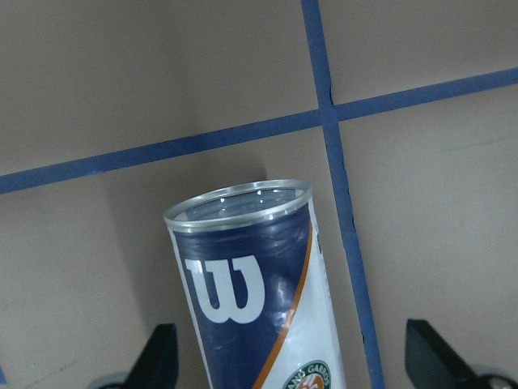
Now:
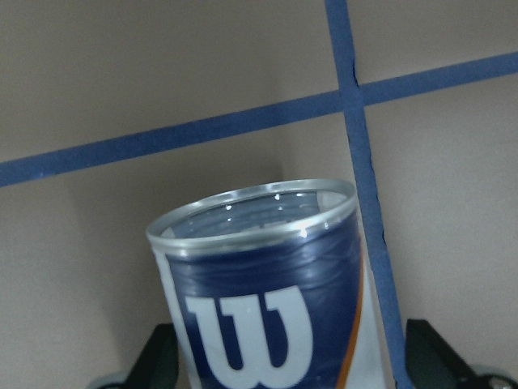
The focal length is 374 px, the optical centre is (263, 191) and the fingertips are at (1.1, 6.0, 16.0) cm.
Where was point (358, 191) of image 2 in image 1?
[333, 187]
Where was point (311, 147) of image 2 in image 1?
[296, 153]
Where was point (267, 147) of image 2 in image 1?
[262, 154]
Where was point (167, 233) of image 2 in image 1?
[178, 217]
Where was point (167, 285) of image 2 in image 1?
[176, 251]
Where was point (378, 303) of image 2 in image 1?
[348, 274]
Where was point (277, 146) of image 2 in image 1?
[270, 152]
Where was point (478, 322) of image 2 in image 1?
[430, 291]
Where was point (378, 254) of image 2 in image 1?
[349, 235]
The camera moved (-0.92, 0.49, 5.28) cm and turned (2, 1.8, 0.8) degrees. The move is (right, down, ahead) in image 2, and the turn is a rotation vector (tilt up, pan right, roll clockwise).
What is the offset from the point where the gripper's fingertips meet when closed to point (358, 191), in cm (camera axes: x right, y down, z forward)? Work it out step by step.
In image 1: (333, 187)
Lens distortion: small
Without the rotation = (333, 187) rotated by (-2, -1.8, -0.8) degrees = (321, 199)
Disparity in x = 321 - 358 = -37 px
Pixels from centre = 321 - 263 = 58 px
Depth = (focal length × move right - pixels from centre × move ahead) / disparity = (374 × (-0.92) - 58 × 5.28) / (-37) = (-344.08 - 306.24) / (-37) = -650.32 / (-37) = 17.6 cm
Right of the camera = (x - centre x) × depth / focal length = (358 - 263) × 17.6 / 374 = 4.5 cm
Down from the camera = (y - centre y) × depth / focal length = (191 - 191) × 17.6 / 374 = 0.0 cm
From the fingertips = (right, down, depth) - fingertips = (4.5, 0.0, 17.6) - (1.1, 6.0, 16.0) = (3.4, -6.0, 1.6) cm
If I closed now, would that point be between the fingertips? no
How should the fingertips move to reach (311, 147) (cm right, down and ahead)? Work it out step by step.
In image 1: (296, 153)
Lens distortion: small
Without the rotation = (296, 153) rotated by (-2, -1.8, -0.8) degrees = (284, 166)
Disparity in x = 284 - 311 = -27 px
Pixels from centre = 284 - 263 = 21 px
Depth = (focal length × move right - pixels from centre × move ahead) / disparity = (374 × (-0.92) - 21 × 5.28) / (-27) = (-344.08 - 110.88) / (-27) = -454.96 / (-27) = 16.9 cm
Right of the camera = (x - centre x) × depth / focal length = (311 - 263) × 16.9 / 374 = 2.2 cm
Down from the camera = (y - centre y) × depth / focal length = (147 - 191) × 16.9 / 374 = -2.0 cm
From the fingertips = (right, down, depth) - fingertips = (2.2, -2.0, 16.9) - (1.1, 6.0, 16.0) = (1.1, -8.0, 0.9) cm
If I closed now, would that point be between the fingertips? no
